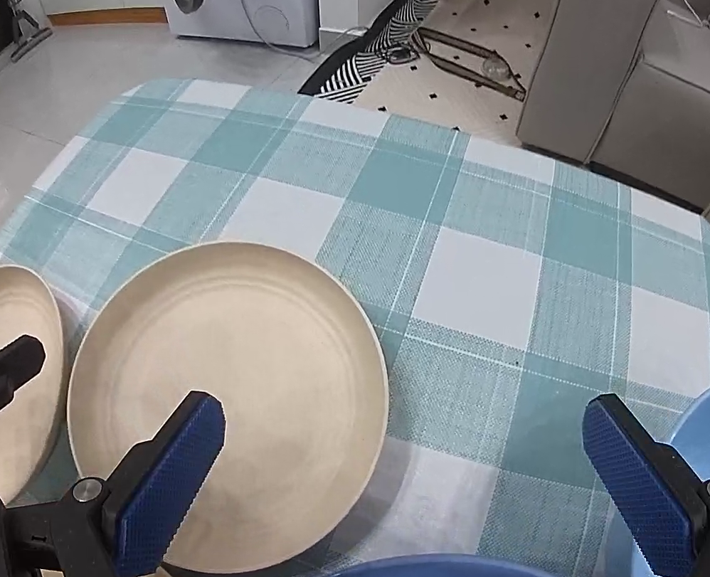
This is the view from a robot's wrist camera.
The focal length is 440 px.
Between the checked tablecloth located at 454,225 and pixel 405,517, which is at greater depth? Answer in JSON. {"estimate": "checked tablecloth located at 454,225"}
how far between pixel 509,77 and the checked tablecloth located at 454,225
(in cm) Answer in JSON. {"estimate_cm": 105.3}
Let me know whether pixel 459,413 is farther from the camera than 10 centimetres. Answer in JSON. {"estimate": true}
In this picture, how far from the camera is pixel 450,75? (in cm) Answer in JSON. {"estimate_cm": 113.2}
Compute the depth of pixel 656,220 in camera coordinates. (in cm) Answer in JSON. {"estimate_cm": 30.3}
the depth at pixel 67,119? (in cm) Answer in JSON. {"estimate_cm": 117.7}
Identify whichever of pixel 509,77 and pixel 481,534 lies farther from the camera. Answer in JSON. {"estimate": "pixel 509,77"}
